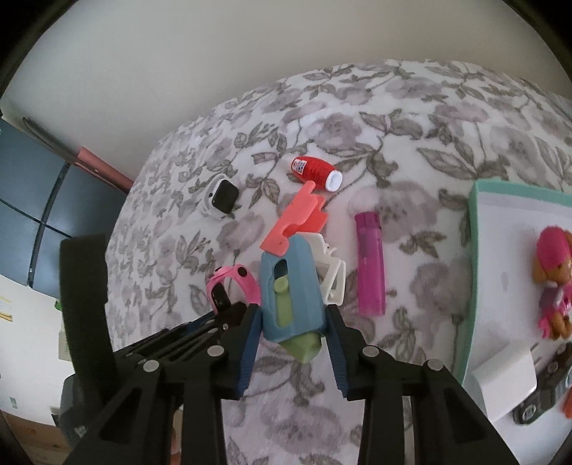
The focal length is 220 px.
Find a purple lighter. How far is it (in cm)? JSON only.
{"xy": [370, 265], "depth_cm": 15.3}
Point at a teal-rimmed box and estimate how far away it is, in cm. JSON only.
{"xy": [476, 250], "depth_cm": 10.2}
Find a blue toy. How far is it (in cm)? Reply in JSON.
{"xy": [286, 283], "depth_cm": 12.2}
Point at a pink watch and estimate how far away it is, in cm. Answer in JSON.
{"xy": [247, 283], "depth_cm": 16.9}
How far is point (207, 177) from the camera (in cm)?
32.1
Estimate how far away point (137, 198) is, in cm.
51.1
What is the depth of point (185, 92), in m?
0.436
